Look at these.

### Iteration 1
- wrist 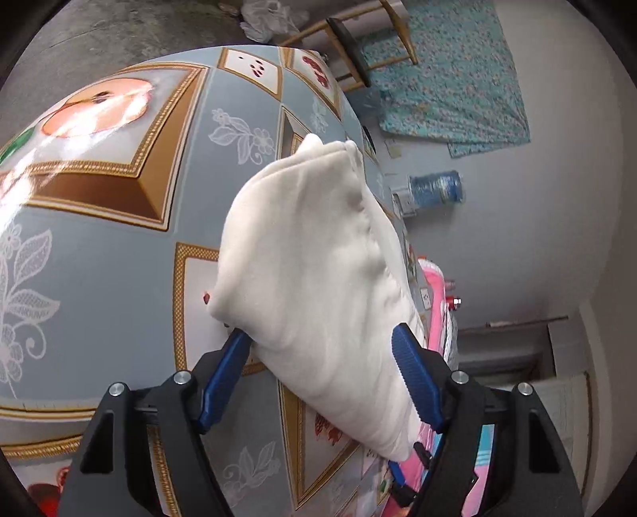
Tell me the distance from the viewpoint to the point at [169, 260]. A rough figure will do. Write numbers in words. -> ten centimetres

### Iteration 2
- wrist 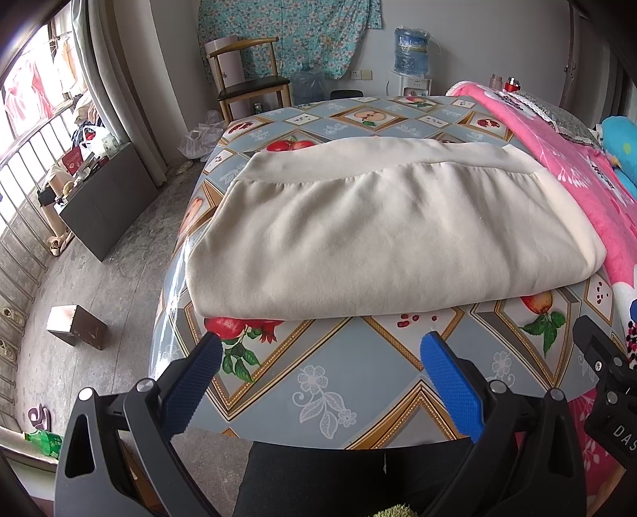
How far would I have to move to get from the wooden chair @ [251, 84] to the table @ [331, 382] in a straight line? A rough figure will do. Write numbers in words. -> one hundred fifty-seven centimetres
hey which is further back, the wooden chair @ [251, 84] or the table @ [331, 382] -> the wooden chair
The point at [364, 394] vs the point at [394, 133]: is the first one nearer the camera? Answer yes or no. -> yes
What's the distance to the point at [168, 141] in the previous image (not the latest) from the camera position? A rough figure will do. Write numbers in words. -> ten centimetres
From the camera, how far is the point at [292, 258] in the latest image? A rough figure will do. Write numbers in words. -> twenty centimetres
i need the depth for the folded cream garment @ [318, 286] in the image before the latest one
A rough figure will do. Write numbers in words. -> fifteen centimetres
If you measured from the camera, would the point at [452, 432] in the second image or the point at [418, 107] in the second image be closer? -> the point at [452, 432] in the second image
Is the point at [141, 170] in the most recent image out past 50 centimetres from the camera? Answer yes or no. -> yes
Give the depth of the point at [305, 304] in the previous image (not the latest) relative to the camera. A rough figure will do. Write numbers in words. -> fourteen centimetres
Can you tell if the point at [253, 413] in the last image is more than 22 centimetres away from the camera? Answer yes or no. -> no
